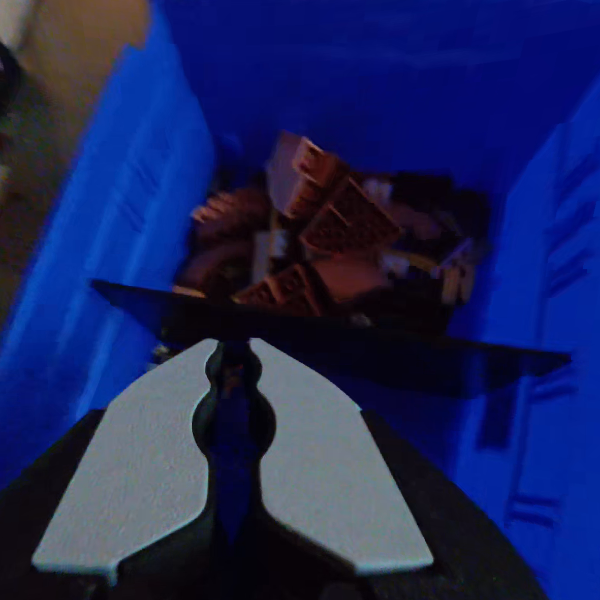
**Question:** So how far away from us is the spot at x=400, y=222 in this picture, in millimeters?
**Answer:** about 263 mm

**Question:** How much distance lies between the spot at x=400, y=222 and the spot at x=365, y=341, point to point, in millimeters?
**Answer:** about 109 mm

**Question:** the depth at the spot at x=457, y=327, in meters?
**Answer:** about 0.24 m

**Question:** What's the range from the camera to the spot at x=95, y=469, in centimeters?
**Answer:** about 7 cm

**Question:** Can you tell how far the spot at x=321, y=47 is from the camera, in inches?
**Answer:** about 9 in

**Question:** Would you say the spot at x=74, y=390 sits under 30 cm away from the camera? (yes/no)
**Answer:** yes

